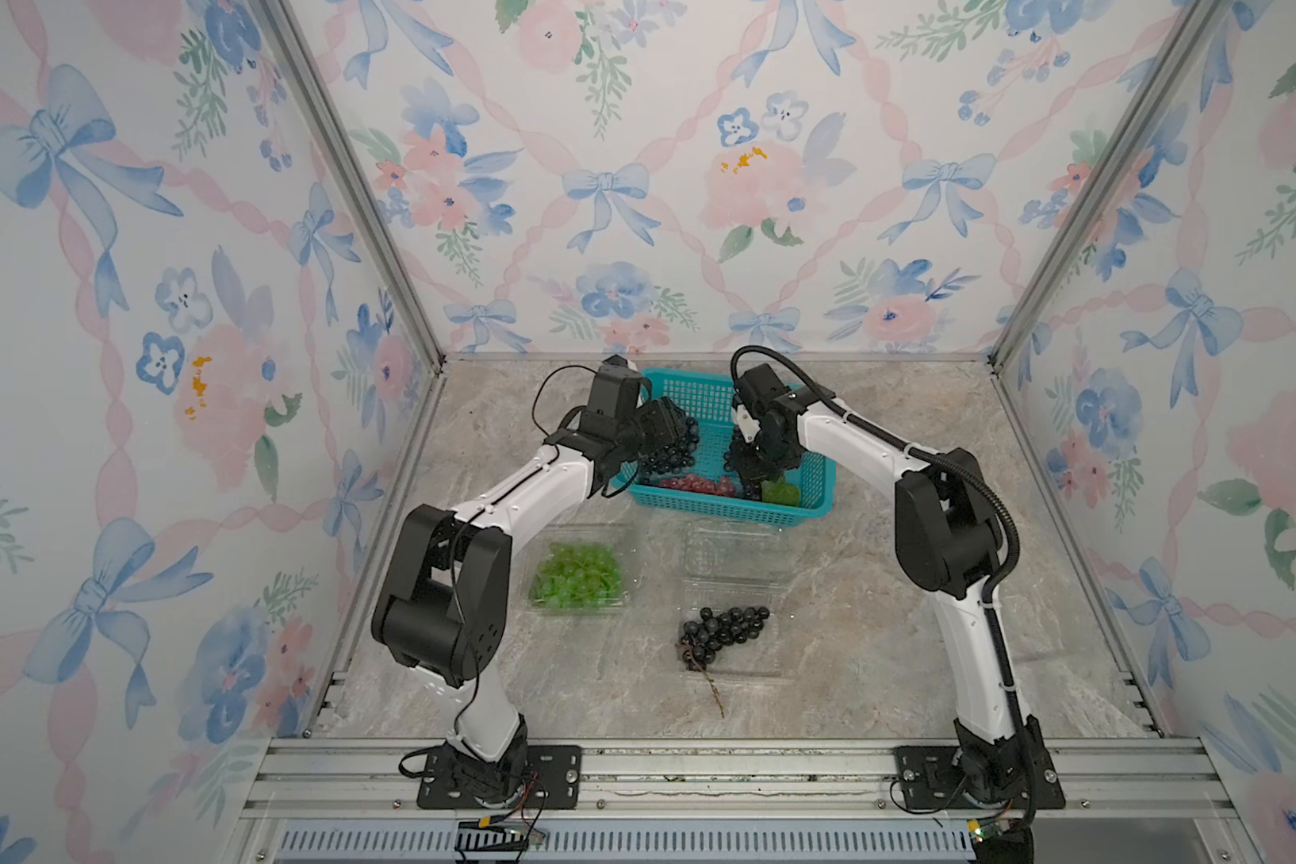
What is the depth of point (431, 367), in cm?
125.2
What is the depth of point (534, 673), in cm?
84.2
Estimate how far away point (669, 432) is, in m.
0.83
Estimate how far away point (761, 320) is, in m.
1.21
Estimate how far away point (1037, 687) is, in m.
0.84
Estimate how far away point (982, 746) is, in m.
0.66
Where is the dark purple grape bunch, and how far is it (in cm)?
(701, 639), 83.0 cm
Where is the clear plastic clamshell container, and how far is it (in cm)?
(570, 570), 87.1 cm
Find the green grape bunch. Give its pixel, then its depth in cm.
(571, 576), 86.2 cm
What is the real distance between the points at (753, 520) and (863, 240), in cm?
53.6
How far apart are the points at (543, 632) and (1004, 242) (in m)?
1.02
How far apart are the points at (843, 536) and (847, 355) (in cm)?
44.6
